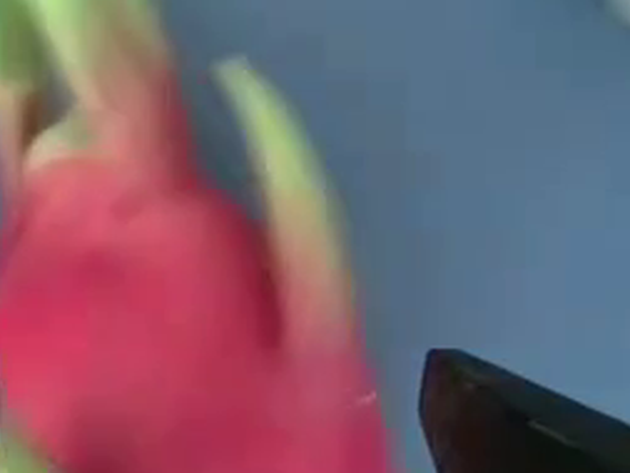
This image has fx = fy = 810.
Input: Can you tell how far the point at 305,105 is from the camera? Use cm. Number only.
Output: 18.8
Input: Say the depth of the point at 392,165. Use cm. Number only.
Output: 19.2
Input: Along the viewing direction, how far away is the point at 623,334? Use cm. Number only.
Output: 20.4
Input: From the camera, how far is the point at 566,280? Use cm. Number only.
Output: 20.0
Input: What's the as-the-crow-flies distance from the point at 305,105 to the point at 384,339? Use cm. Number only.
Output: 5.9
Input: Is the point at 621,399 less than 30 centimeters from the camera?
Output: Yes.
